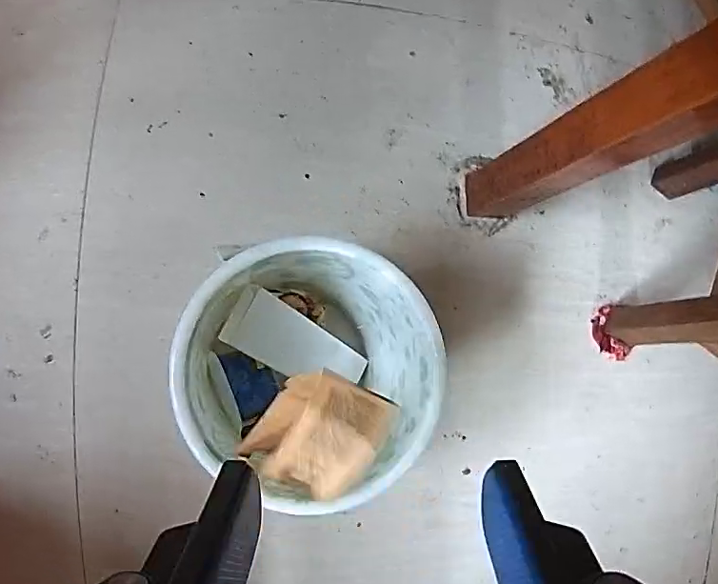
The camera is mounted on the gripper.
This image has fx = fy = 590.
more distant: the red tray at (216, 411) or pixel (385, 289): no red tray in view
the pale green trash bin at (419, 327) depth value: 39.9cm
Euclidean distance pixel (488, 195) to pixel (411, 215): 8.2cm
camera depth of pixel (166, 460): 51.2cm
